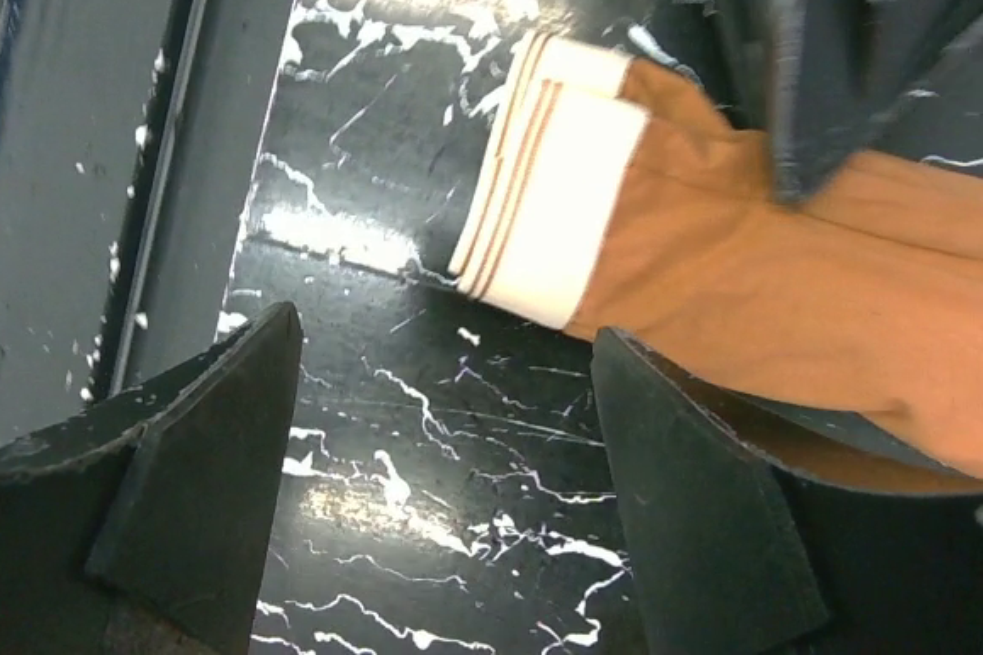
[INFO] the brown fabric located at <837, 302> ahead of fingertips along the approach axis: 4.4cm
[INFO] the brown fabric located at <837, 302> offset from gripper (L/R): 12.9cm right
